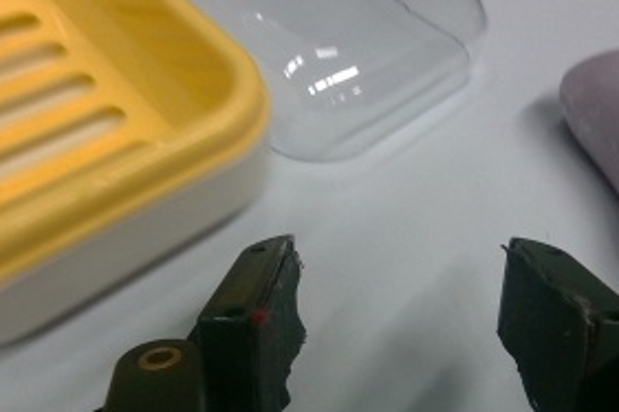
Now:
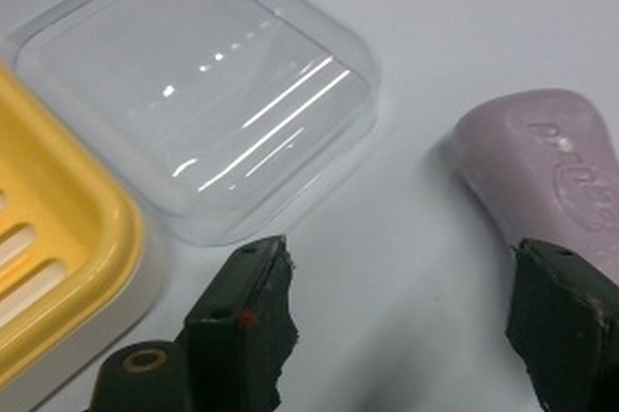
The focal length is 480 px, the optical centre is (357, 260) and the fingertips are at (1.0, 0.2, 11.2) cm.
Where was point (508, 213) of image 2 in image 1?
out of view
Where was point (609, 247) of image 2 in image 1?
out of view
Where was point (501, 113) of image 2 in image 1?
out of view
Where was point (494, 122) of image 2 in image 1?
[613, 63]
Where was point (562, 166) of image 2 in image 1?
out of view
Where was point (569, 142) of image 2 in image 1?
out of view
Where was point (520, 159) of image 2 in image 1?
out of view
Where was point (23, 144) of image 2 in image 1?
[127, 29]
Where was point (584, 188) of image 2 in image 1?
out of view
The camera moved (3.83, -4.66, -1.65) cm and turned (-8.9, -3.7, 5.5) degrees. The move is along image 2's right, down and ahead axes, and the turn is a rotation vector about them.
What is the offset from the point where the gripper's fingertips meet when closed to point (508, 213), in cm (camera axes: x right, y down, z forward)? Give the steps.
In image 1: out of view, so can't triangulate
Estimated depth ≈ 14.1 cm
Right of the camera = (x − centre x) × depth / focal length = (508 − 357) × 14.1 / 480 = 4.4 cm
Down from the camera = (y − centre y) × depth / focal length = (213 − 260) × 14.1 / 480 = -1.4 cm
From the fingertips = (right, down, depth) − fingertips = (4.4, -1.4, 14.1) − (1.0, 0.2, 11.2) = (3.4, -1.6, 2.9) cm
Between the fingers? no
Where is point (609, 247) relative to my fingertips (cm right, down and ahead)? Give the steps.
In image 1: out of view, so can't triangulate
Estimated depth ≈ 12.6 cm
Right of the camera = (x − centre x) × depth / focal length = (609 − 357) × 12.6 / 480 = 6.6 cm
Down from the camera = (y − centre y) × depth / focal length = (247 − 260) × 12.6 / 480 = -0.3 cm
From the fingertips = (right, down, depth) − fingertips = (6.6, -0.3, 12.6) − (1.0, 0.2, 11.2) = (5.6, -0.5, 1.4) cm
Between the fingers? no
